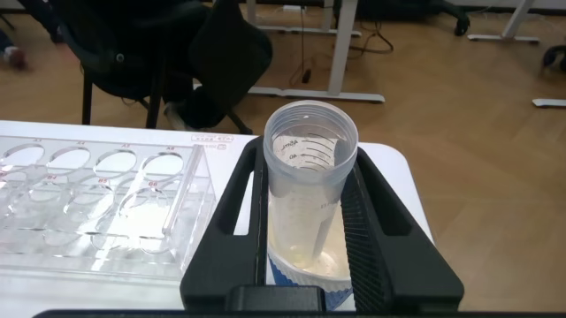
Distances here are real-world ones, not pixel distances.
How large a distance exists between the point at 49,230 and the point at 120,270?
7.5 cm

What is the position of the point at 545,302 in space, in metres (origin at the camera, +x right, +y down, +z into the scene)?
(0.810, 0.430, 0.872)

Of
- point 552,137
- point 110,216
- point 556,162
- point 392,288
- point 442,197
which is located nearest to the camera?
point 392,288

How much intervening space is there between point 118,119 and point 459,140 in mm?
1738

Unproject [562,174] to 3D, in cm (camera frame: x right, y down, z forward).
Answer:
(125.3, 5.4, 126.6)

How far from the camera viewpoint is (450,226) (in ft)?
3.471

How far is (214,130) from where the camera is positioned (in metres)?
1.396

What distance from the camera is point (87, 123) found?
1.307m

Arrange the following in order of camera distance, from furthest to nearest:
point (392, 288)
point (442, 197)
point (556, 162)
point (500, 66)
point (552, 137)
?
point (500, 66)
point (552, 137)
point (556, 162)
point (442, 197)
point (392, 288)

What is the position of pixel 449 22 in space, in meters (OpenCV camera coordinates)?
(1.479, -1.225, 2.488)

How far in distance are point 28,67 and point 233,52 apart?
175.6cm

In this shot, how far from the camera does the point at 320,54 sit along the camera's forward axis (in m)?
2.039

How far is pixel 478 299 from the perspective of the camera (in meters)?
0.875

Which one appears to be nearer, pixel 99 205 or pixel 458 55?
pixel 99 205

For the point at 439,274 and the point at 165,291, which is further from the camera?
the point at 165,291

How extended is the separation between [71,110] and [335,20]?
6.530 ft

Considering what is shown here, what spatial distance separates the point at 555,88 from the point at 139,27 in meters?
2.309

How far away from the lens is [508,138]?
1.426 meters

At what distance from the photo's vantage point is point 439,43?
7.163 ft

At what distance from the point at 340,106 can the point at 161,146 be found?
145.9 cm

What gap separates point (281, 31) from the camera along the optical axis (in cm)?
230.1

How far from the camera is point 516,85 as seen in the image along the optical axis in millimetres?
1777

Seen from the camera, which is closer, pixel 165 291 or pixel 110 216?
pixel 165 291
